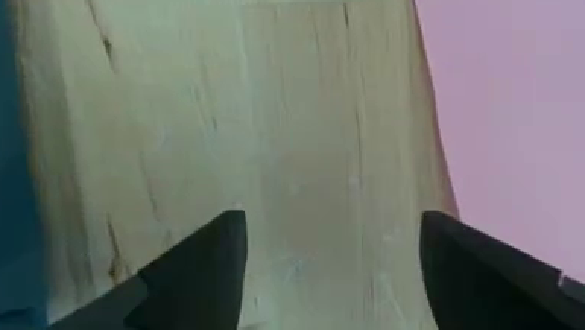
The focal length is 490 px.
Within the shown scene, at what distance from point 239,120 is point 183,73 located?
1.7 cm

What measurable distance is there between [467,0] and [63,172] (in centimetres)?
11.4

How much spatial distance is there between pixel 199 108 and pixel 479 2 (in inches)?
3.28

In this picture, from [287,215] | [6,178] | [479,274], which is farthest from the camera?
[287,215]

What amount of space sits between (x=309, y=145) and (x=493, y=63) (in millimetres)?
59

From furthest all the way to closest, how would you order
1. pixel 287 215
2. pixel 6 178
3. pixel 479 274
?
1. pixel 287 215
2. pixel 6 178
3. pixel 479 274

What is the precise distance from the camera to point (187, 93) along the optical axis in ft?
0.386

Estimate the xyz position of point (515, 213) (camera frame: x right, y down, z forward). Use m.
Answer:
(0.065, 0.014, 0.145)

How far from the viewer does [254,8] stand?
0.121 meters

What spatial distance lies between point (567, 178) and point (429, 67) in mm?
57

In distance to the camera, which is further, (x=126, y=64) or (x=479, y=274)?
(x=126, y=64)

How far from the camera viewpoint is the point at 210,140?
120mm

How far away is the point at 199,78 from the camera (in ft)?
0.387

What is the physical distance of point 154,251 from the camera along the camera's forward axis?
0.118m

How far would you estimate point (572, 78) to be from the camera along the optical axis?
0.148 m

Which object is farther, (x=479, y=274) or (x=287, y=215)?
(x=287, y=215)

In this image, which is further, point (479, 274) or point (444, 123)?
point (444, 123)

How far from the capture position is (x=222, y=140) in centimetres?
12.1

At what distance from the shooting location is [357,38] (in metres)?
0.129

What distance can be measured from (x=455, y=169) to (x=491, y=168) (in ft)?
0.039

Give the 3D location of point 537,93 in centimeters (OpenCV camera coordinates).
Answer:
(7.2, -2.1, 14.5)

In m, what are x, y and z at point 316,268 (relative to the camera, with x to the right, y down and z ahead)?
(0.006, 0.027, 0.129)

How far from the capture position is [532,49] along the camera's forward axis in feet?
0.471
